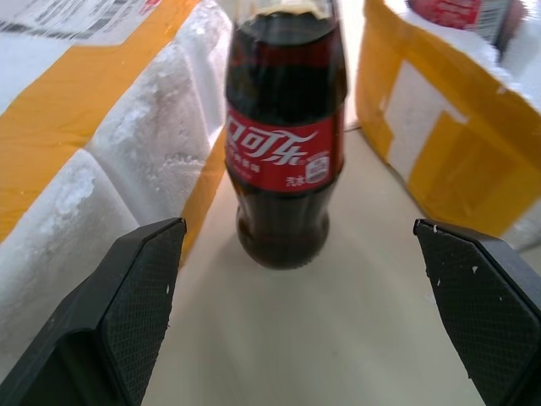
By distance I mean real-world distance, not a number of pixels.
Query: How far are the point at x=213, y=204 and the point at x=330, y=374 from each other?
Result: around 13 centimeters
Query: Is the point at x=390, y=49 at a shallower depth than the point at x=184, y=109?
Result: no
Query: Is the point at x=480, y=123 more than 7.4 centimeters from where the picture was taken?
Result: yes
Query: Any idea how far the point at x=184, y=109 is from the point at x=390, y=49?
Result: around 12 centimeters
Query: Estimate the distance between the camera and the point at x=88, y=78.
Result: around 15 centimeters
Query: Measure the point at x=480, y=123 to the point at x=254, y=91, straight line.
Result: around 11 centimeters
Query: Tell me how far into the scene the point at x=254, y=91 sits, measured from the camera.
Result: around 12 centimeters
